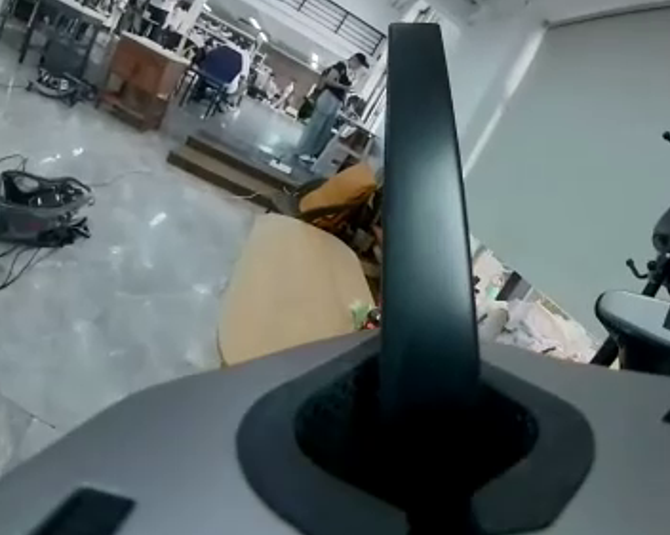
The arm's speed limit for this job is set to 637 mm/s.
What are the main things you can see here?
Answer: There is a tall black upright piece on a grey surface, a light tan board, a wooden cabinet, a blue chair, a standing person and some dark equipment on the floor.
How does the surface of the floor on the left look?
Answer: Shiny pale grey with faint marbling
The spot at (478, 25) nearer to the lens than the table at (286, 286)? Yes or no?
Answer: No.
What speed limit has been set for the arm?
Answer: The arm's speed limit is 637 mm/s.
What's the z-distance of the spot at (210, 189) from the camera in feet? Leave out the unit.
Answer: 8
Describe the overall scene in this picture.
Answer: This is a tilted view of a large, bright indoor workspace with a glossy grey floor and a plain pale wall on the right. A black upright piece rises from a grey surface close to the camera. Farther back are a tan board, cluttered furniture and a person standing near a raised step.
